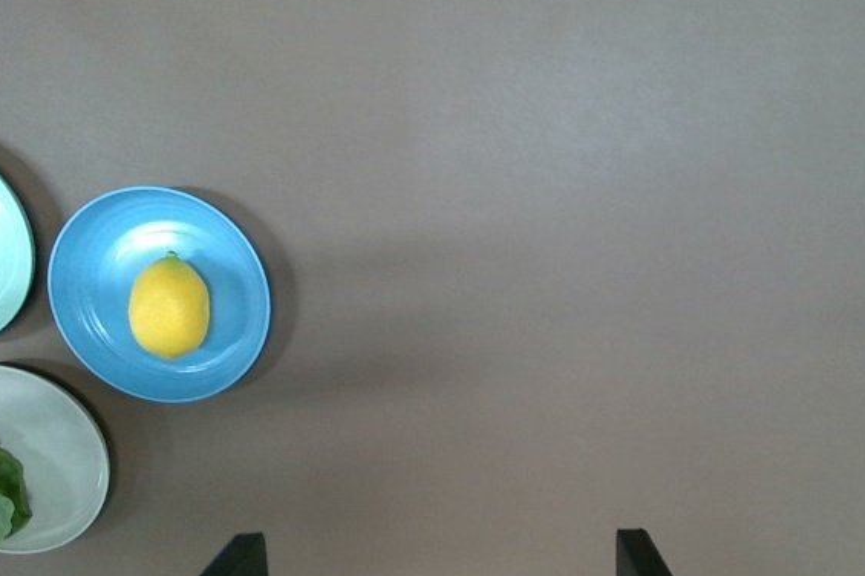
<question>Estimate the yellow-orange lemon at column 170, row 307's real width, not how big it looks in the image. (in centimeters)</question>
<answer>Close to 7.1 centimeters.</answer>
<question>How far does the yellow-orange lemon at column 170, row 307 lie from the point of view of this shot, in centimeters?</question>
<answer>Its depth is about 49.1 centimeters.</answer>
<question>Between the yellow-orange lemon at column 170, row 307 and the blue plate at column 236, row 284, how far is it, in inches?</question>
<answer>Best guess: 2.4 inches.</answer>
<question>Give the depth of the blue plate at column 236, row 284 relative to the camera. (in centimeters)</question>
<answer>That's 53.6 centimeters.</answer>
